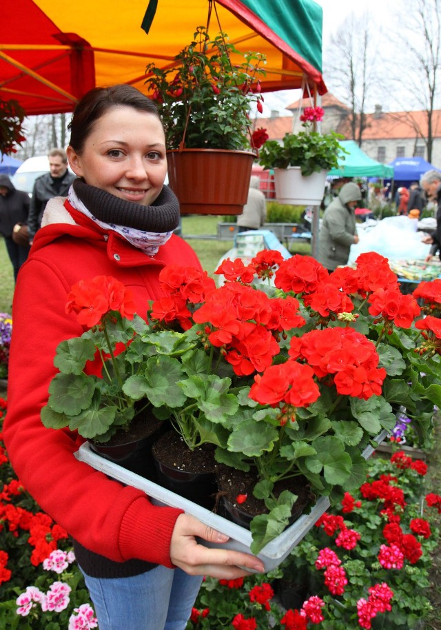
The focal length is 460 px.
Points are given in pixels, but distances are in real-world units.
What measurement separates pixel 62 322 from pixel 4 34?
7.52ft

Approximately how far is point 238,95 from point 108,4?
74 cm

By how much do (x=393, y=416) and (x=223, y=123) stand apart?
146 centimetres

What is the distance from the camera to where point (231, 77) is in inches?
76.2

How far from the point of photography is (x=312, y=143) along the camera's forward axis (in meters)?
2.83

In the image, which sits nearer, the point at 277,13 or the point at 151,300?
the point at 151,300

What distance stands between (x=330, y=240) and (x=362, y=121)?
29.0 m

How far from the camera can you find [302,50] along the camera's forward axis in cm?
209

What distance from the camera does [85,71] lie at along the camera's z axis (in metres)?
2.69

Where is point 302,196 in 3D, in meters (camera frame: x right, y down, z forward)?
(0.54, -0.77, 2.99)

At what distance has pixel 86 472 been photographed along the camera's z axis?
3.24ft

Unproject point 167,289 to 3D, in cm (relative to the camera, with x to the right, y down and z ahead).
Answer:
(-13, -6, 108)

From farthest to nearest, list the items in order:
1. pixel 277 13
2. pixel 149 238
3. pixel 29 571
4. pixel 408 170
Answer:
pixel 408 170 > pixel 29 571 > pixel 277 13 > pixel 149 238

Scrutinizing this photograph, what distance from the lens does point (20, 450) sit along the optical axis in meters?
1.01

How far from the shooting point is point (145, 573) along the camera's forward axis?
1.20m

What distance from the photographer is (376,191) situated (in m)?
24.2

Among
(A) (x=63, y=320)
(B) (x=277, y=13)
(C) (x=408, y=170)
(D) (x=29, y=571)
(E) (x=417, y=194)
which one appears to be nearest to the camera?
(A) (x=63, y=320)

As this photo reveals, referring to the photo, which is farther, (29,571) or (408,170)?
(408,170)

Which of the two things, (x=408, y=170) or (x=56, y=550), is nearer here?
(x=56, y=550)

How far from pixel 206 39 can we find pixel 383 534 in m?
2.44

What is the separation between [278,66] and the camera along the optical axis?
2760 mm

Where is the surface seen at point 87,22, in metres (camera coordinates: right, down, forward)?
(-0.68, -1.49, 2.33)

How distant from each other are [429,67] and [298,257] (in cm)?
3166
